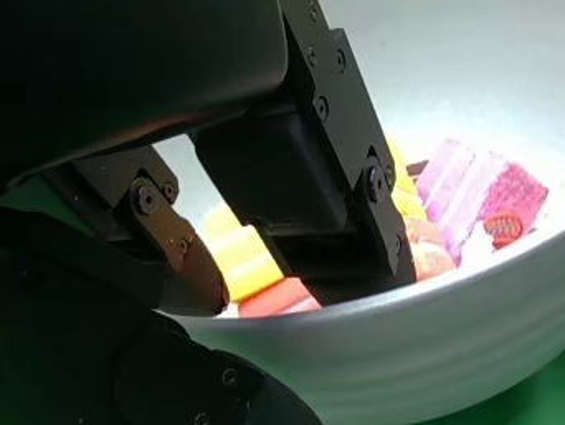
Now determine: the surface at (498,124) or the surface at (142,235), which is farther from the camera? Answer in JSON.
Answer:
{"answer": "surface at (498,124)"}
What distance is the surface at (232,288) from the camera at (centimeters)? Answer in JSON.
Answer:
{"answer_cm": 21}
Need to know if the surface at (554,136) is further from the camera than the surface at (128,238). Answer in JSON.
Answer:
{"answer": true}
